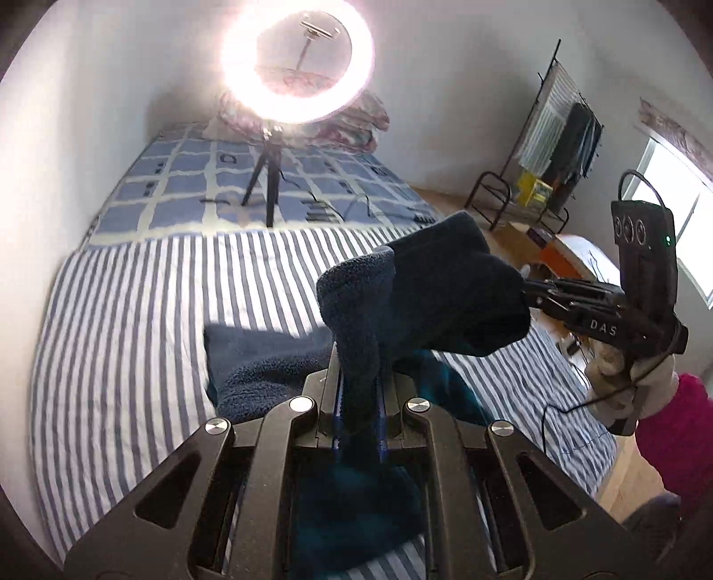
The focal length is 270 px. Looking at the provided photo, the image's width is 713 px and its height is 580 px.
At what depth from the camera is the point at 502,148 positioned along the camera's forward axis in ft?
6.052

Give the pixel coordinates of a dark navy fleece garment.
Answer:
(428, 295)

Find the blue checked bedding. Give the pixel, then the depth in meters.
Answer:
[187, 179], 0.597 meters

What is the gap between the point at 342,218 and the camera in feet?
2.128

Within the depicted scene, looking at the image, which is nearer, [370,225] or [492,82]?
[370,225]

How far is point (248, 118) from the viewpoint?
825 millimetres

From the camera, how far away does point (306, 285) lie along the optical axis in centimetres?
44.2

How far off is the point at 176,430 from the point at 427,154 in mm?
1990

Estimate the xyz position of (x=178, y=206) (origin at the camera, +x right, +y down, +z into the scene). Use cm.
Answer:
(-39.3, -16.9, 49.7)

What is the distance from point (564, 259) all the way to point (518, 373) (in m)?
1.562

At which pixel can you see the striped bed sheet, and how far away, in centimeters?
(134, 312), 29.0 centimeters

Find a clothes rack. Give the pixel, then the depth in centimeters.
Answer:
(557, 147), 169.5 centimeters

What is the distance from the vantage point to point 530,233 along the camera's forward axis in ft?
5.897

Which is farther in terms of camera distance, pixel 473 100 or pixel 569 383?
pixel 473 100

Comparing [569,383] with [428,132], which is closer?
[569,383]

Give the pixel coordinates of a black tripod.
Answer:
(272, 188)

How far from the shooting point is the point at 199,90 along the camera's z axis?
0.846 m

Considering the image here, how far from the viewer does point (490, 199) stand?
2.118 meters

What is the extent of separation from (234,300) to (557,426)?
0.586 metres

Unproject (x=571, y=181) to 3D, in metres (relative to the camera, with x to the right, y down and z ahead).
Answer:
(2.005, -0.942, 1.844)

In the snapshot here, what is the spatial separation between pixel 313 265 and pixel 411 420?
423 millimetres

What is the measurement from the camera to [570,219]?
2.513 meters
